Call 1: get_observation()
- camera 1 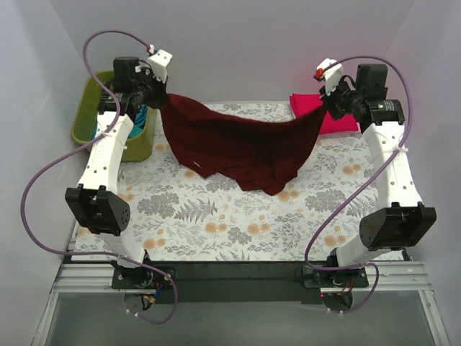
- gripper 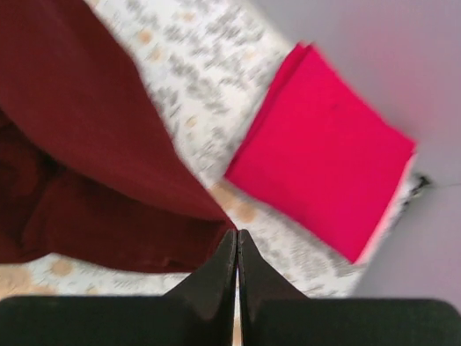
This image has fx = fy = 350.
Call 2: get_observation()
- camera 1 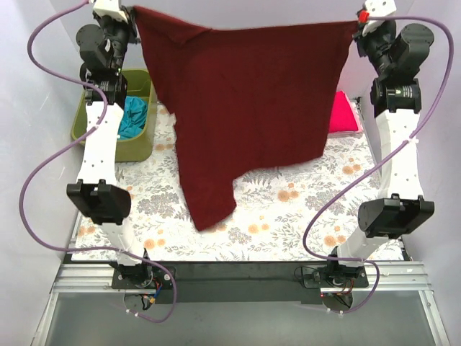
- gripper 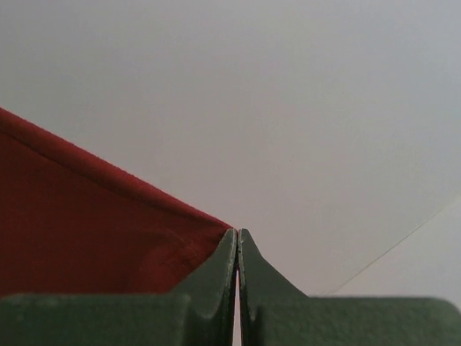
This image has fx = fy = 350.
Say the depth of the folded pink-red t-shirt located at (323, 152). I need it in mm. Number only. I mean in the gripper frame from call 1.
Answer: 468
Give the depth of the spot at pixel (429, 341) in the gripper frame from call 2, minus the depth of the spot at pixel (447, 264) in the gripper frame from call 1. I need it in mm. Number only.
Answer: -429
